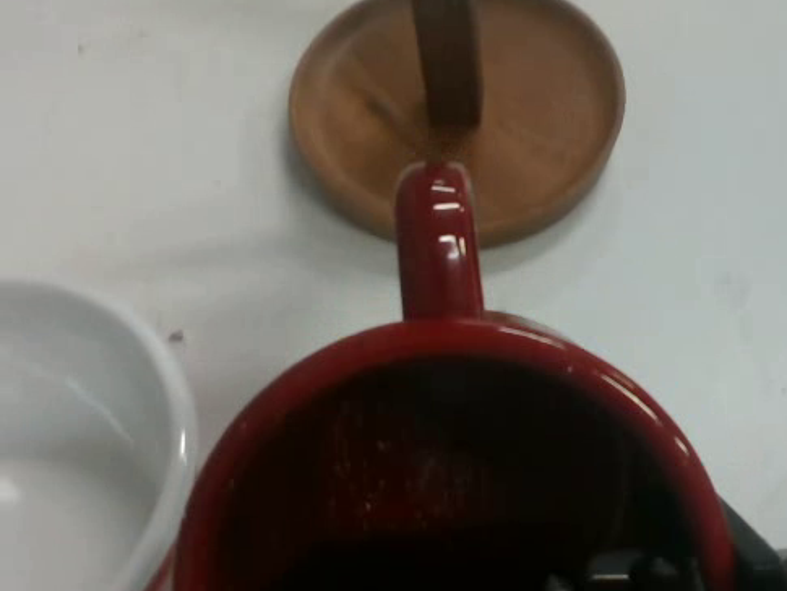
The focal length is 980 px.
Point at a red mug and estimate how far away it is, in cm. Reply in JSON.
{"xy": [448, 458], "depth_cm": 20.1}
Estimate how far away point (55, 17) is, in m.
0.490
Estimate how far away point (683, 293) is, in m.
0.402
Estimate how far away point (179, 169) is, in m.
0.442
